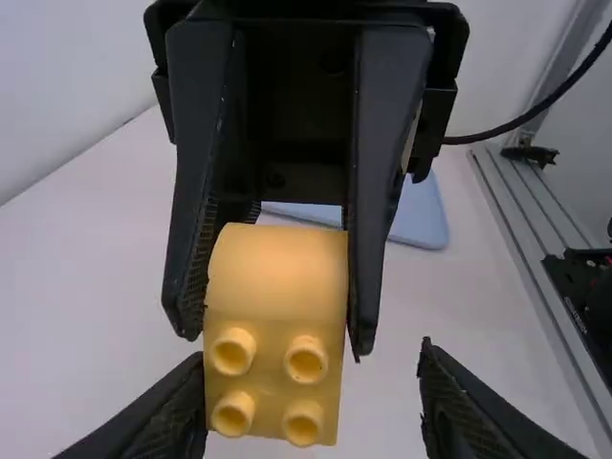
From the round-edged yellow block @ x=277, y=277, how far is point x=265, y=253?
0.7 cm.

The round-edged yellow block @ x=277, y=277 — depth?
A) 16.6 cm
B) 35.1 cm
C) 7.8 cm
D) 74.5 cm
C

What's the depth to point x=404, y=237?
A) 52.4 cm
B) 22.5 cm
C) 34.4 cm
A

Checking: how far is point x=404, y=237 from point x=543, y=221?
A) 7.6 cm
B) 25.6 cm
C) 14.0 cm
B

